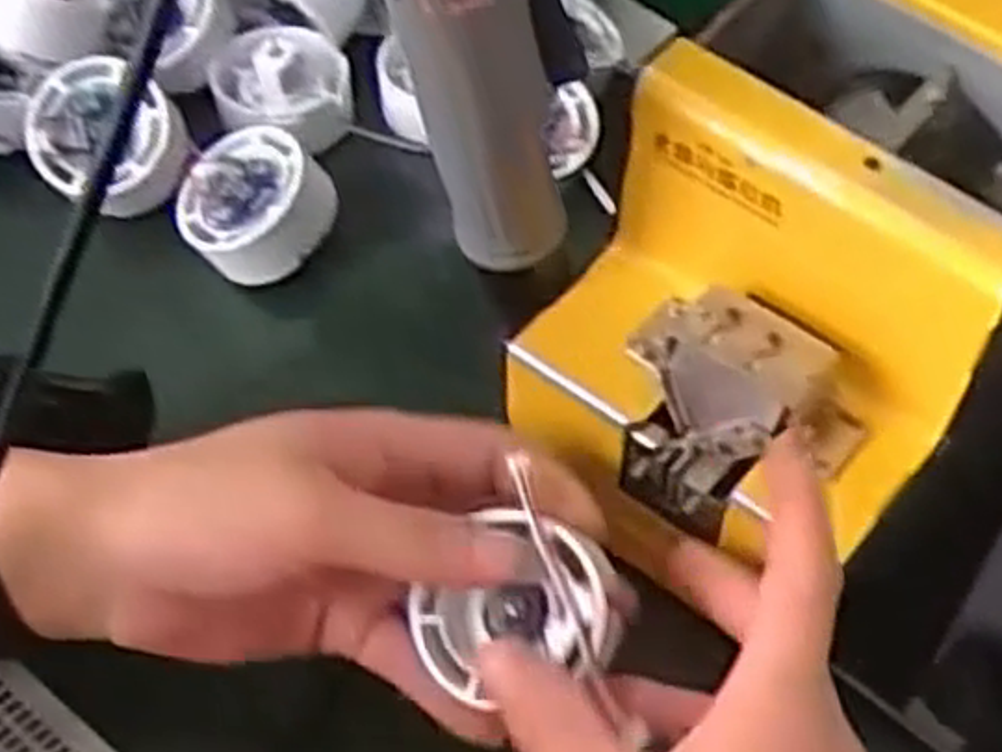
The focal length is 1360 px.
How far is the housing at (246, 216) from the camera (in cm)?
52.1
